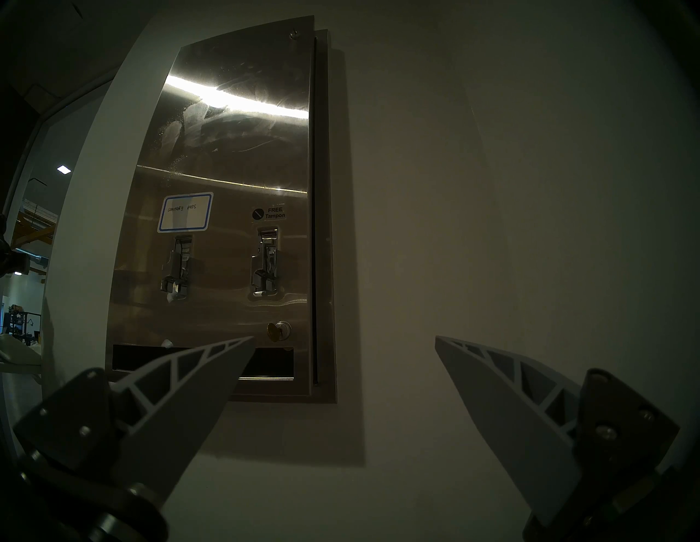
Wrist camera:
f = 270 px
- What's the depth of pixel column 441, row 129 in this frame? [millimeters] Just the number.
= 419
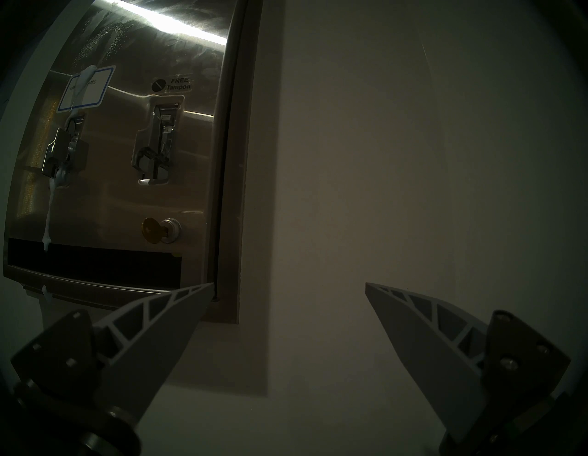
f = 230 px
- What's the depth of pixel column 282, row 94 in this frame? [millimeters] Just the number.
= 269
